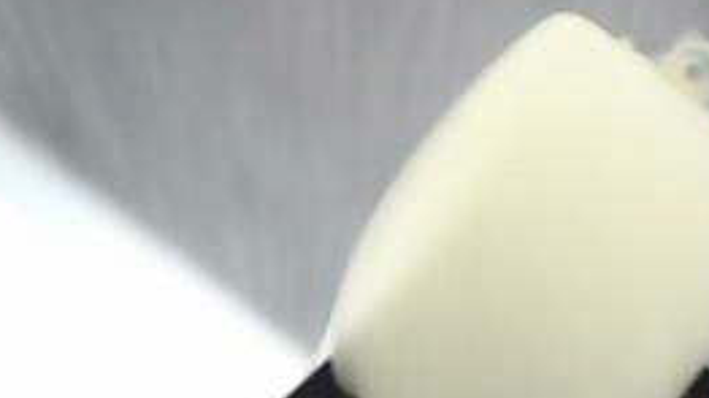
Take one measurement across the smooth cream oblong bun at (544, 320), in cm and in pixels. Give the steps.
Actual span ≈ 3.1 cm
Opposite edges: (366, 227), (680, 391)
Span in the image = √((680 − 366)² + (391 − 227)²) = 354 px
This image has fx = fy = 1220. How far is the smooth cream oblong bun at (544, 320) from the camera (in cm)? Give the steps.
Depth = focal length × actual span / span in the image = 1220 × 3.1 / 354 = 10.7 cm
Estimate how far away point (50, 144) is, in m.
0.301
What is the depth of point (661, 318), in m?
0.105
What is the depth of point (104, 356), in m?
0.312
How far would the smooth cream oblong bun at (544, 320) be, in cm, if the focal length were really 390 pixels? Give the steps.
Depth = focal length × actual span / span in the image = 390 × 3.1 / 354 = 3.4 cm
